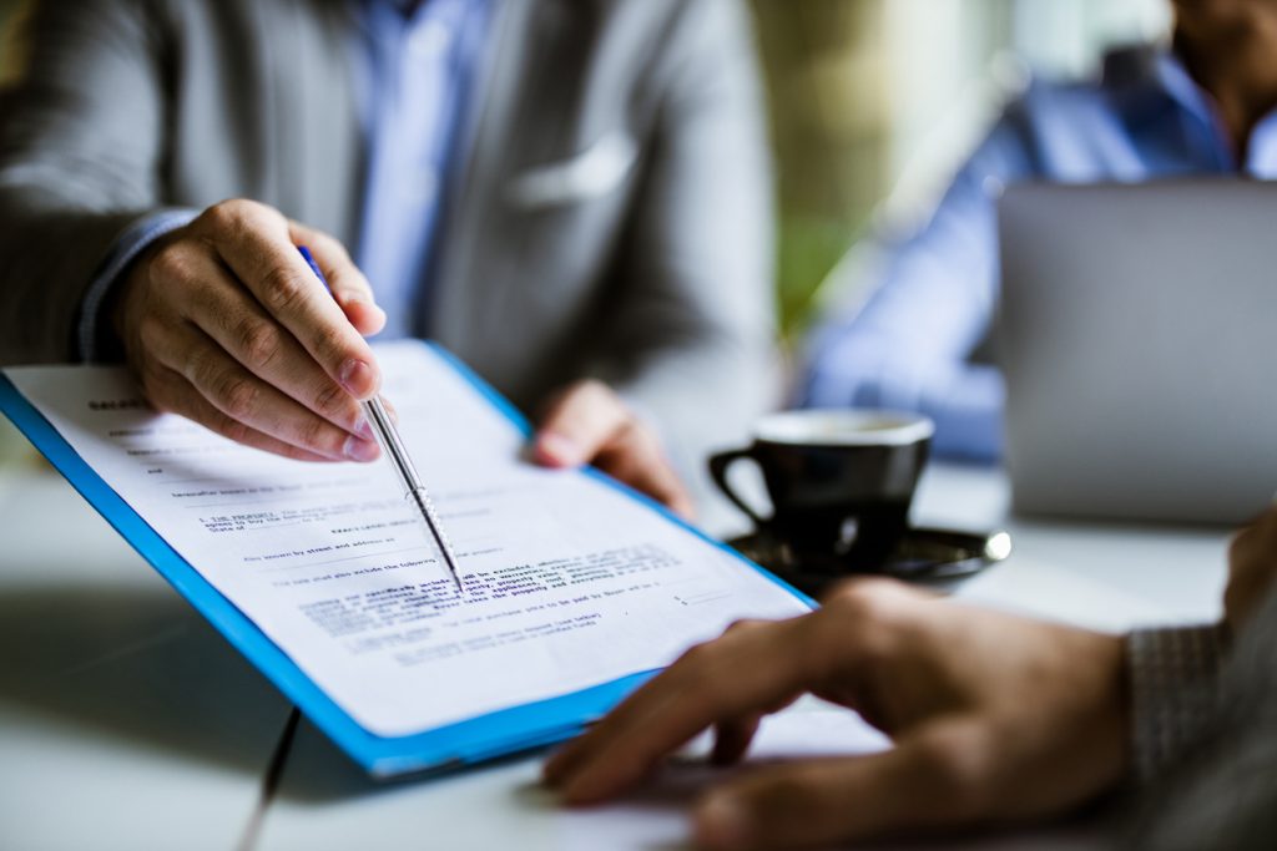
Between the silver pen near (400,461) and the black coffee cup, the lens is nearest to the silver pen.
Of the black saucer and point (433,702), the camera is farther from the black saucer.
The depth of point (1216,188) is 82 cm.
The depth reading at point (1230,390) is 82 cm.
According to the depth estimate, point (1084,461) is 87 cm from the camera.
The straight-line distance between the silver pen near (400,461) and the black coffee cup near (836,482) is 22 cm.
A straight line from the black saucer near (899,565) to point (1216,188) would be 25 cm long.
